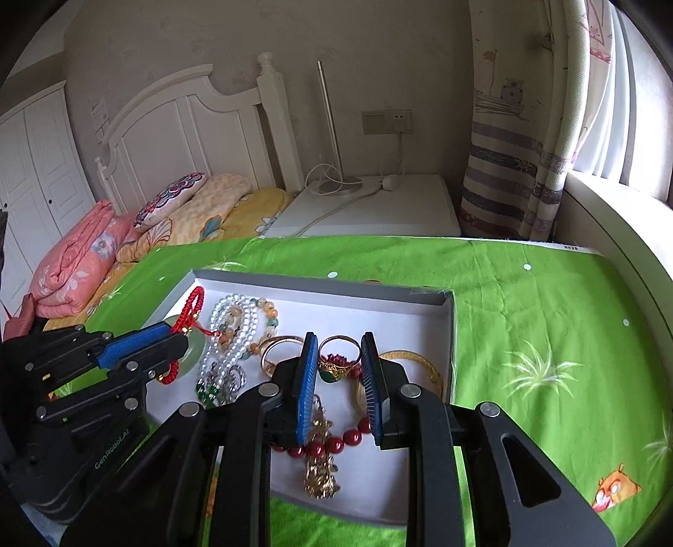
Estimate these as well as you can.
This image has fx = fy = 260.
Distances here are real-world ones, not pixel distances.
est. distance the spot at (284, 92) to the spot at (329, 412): 99.0 cm
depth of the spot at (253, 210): 85.2 cm
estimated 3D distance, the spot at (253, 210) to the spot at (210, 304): 66.0 cm
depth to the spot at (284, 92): 75.3 cm
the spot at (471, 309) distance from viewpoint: 21.2 cm
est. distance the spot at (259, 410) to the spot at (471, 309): 20.4 cm
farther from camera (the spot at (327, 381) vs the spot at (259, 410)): the spot at (327, 381)
